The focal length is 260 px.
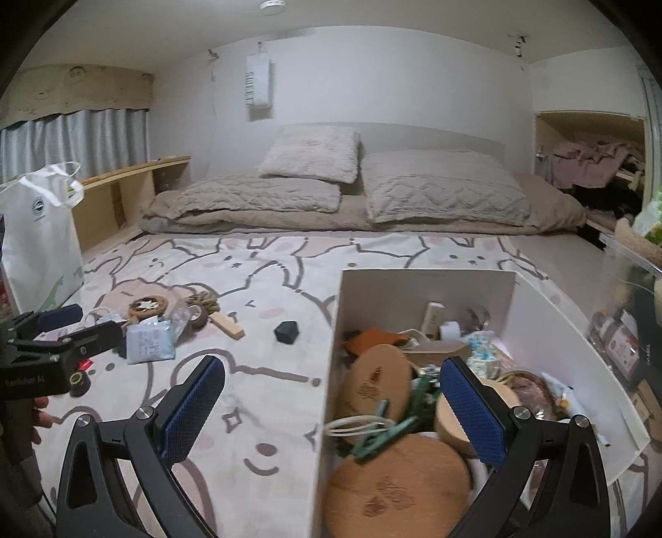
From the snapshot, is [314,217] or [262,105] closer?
[314,217]

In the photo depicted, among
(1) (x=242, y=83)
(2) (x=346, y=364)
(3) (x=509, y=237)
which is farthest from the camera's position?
(1) (x=242, y=83)

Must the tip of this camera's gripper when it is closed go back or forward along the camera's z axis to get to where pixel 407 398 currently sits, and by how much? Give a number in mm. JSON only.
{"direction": "forward", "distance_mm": 41}

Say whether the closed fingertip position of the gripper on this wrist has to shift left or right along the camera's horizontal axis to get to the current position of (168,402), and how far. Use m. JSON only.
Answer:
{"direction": "left", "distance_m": 0.058}

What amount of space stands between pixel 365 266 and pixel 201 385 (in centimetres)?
50.9

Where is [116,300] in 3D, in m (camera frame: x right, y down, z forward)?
(-0.519, 0.036, 0.446)

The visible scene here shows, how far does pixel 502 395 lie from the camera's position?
0.492ft

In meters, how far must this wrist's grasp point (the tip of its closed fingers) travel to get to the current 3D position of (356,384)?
0.115

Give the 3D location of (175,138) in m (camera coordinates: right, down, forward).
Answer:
(-0.890, -0.825, 1.065)

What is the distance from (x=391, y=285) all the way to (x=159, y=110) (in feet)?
5.315

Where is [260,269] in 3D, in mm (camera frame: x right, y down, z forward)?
(-171, -36, 581)

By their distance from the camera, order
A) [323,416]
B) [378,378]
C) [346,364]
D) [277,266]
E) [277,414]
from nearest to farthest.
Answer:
[323,416]
[378,378]
[277,414]
[346,364]
[277,266]

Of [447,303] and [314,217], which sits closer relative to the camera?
[447,303]

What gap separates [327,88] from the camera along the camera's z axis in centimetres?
94.7

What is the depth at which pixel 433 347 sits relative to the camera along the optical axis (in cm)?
23.6

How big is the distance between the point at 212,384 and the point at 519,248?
79.8 centimetres

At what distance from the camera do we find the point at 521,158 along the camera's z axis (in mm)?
1006

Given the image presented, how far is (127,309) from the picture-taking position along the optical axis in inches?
17.04

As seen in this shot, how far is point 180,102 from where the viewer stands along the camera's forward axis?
95.5cm

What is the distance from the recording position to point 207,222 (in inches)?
32.38

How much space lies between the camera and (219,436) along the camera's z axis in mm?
220

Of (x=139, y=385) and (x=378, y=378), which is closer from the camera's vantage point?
(x=378, y=378)

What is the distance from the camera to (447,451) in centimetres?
12.8

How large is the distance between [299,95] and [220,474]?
1.345m

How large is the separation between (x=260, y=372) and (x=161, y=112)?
1.576 metres

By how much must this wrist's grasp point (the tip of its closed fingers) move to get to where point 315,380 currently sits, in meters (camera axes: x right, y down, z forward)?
(-0.024, 0.081, 0.171)

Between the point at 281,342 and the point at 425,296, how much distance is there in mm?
213
